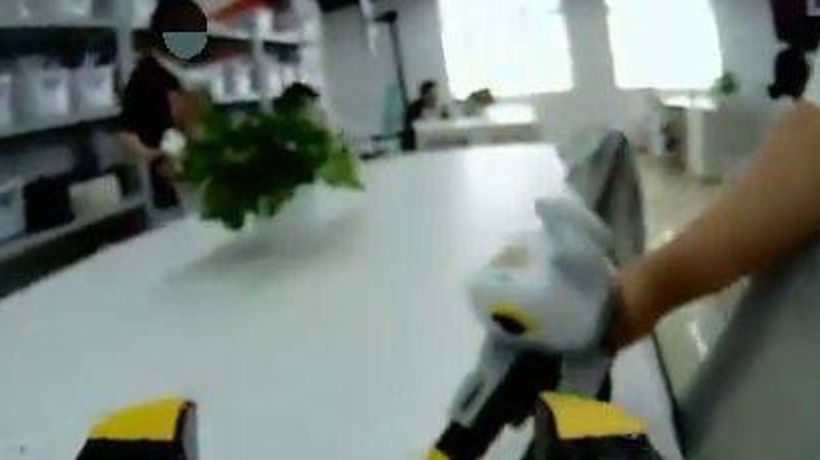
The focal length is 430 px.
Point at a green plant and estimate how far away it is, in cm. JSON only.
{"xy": [246, 163], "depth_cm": 75.9}
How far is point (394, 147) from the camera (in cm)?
215.7
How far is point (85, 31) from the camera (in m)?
1.94
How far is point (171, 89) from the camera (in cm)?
149.1
